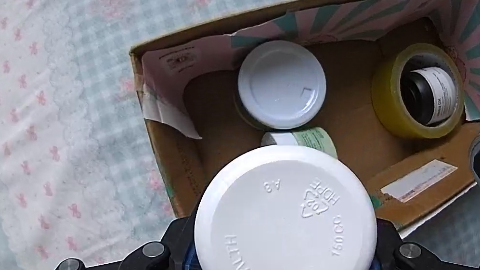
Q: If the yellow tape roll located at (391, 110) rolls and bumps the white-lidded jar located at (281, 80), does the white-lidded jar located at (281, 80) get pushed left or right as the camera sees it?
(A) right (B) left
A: (B) left
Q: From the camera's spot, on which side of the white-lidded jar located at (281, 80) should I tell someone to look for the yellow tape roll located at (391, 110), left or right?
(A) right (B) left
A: (A) right
